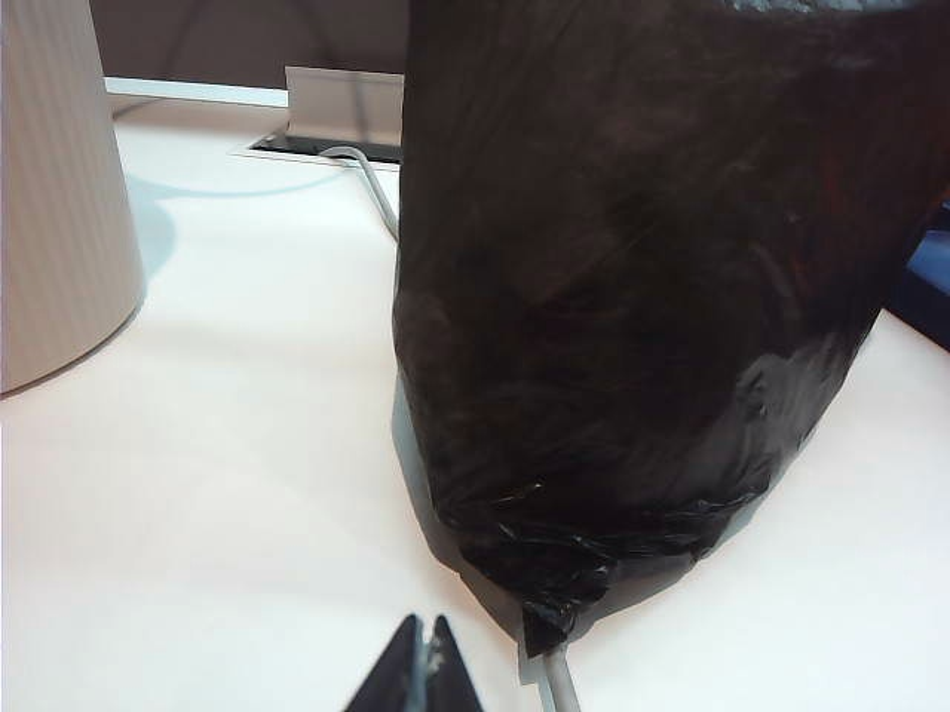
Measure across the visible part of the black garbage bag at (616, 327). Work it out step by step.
Physical span ≈ 20.1 cm
Endpoints: (395, 327), (869, 327)
Apparent span = 869 - 395 = 474 px
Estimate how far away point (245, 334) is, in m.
0.380
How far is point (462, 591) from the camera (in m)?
0.244
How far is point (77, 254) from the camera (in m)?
0.335
